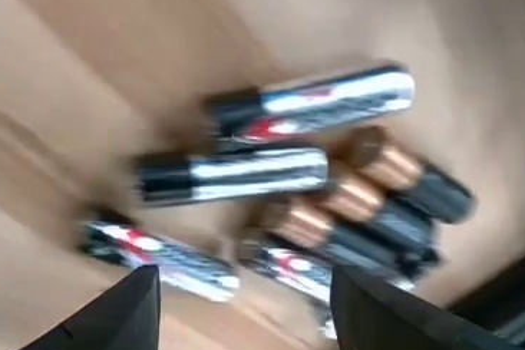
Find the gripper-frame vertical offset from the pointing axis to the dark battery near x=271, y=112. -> Up by 3.7 cm.
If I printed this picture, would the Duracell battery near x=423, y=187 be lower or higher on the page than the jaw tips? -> Higher.
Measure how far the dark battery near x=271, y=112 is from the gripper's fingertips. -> 4.0 cm.
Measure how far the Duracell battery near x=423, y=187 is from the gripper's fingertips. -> 6.4 cm.
